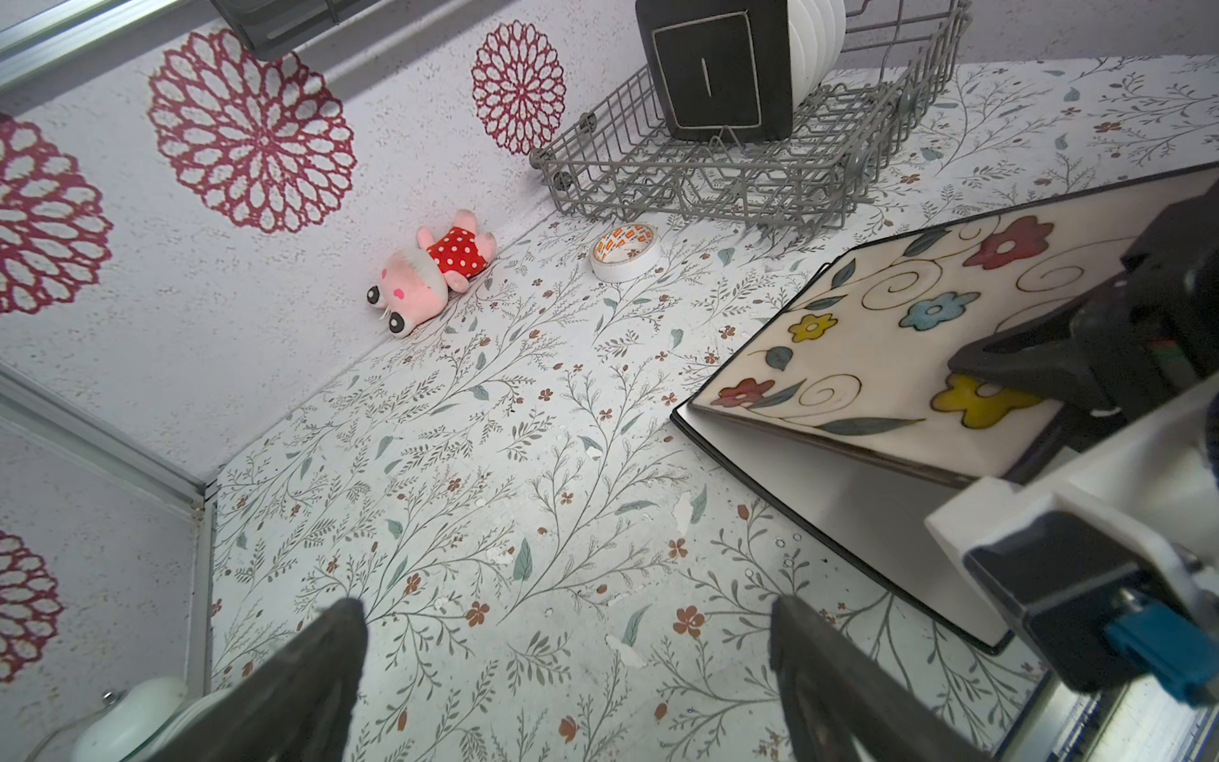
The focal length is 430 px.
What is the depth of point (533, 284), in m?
0.627
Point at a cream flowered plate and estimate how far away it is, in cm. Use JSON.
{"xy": [844, 376], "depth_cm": 25.7}
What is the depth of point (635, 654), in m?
0.282
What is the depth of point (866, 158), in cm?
49.6
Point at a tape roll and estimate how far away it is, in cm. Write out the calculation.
Location: (628, 249)
Edges: (592, 264), (660, 241)
Size in pixels = sqrt((660 - 592)^2 + (264 - 241)^2) = 72 px
Actual size ≈ 9.0 cm
Depth = focal length * actual size / size in pixels = 430 * 9.0 / 72 = 53.8 cm
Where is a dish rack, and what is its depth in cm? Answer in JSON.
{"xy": [721, 192], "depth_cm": 59.5}
